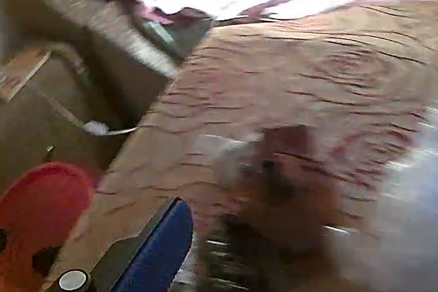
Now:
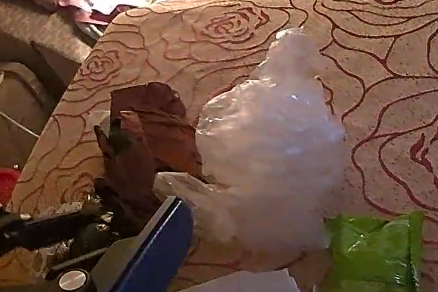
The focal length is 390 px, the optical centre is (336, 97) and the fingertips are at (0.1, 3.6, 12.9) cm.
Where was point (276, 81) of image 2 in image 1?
out of view
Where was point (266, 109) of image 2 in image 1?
out of view
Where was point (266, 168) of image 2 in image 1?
out of view
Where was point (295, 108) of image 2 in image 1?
out of view
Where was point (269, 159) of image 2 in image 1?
out of view
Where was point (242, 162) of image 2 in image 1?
[423, 226]
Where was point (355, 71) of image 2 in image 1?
out of view
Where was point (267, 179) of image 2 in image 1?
out of view
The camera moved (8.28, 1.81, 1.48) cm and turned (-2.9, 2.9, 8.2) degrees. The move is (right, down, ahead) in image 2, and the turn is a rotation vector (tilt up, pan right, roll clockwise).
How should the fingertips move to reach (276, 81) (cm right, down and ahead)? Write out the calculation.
Match in image 1: out of view, so can't triangulate
Estimated depth ≈ 19.3 cm
Right of the camera = (x - centre x) · depth / focal length = (276 - 336) · 19.3 / 390 = -3.0 cm
Down from the camera = (y - centre y) · depth / focal length = (81 - 97) · 19.3 / 390 = -0.8 cm
Offset = (right, down, depth) - fingertips = (-3.0, -0.8, 19.3) - (0.1, 3.6, 12.9) = (-3.1, -4.4, 6.4) cm
Between the fingers? no
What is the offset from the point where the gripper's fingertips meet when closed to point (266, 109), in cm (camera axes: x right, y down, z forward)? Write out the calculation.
Match in image 1: out of view, so can't triangulate
Estimated depth ≈ 17.6 cm
Right of the camera = (x - centre x) · depth / focal length = (266 - 336) · 17.6 / 390 = -3.2 cm
Down from the camera = (y - centre y) · depth / focal length = (109 - 97) · 17.6 / 390 = 0.5 cm
Offset = (right, down, depth) - fingertips = (-3.2, 0.5, 17.6) - (0.1, 3.6, 12.9) = (-3.3, -3.1, 4.7) cm
Between the fingers? no
